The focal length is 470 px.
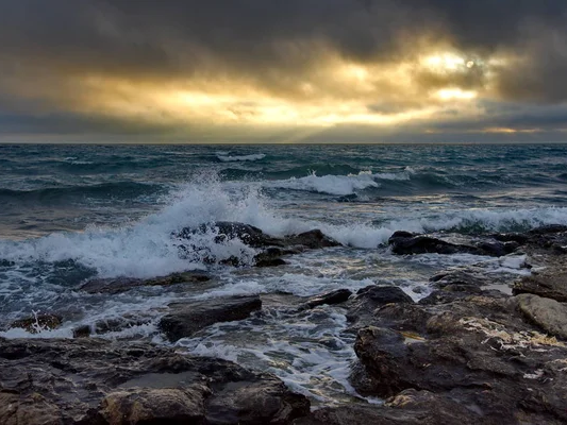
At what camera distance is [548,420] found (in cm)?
343

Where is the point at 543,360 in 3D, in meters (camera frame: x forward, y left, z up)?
(4.19, -2.32, -1.33)

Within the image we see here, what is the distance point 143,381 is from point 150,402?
79cm

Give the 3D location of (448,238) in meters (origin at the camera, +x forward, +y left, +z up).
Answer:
(13.61, -4.77, -0.75)

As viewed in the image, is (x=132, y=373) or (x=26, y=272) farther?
(x=26, y=272)

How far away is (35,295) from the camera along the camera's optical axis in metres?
8.42

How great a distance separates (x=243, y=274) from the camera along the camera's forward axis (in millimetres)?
9887

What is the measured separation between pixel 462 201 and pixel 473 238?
1043 cm

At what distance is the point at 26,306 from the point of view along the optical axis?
787 cm

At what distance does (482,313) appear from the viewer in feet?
17.9

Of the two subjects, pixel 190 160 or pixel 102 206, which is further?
pixel 190 160

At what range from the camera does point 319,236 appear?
1301 cm

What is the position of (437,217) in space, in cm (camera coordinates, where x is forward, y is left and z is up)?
(1707, -559, -17)

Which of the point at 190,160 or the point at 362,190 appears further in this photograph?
the point at 190,160

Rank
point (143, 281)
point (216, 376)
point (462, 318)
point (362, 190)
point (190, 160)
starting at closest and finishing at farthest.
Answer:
point (216, 376), point (462, 318), point (143, 281), point (362, 190), point (190, 160)

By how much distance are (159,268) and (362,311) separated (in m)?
4.98

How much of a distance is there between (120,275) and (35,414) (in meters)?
6.66

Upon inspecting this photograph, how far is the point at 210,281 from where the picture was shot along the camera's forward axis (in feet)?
30.6

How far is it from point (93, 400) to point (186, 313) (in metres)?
2.75

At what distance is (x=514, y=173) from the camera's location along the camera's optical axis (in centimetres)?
3688

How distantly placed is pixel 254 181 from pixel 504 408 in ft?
91.6

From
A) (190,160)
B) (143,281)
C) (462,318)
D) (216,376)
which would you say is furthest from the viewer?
(190,160)

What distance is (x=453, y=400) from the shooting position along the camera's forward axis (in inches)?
148
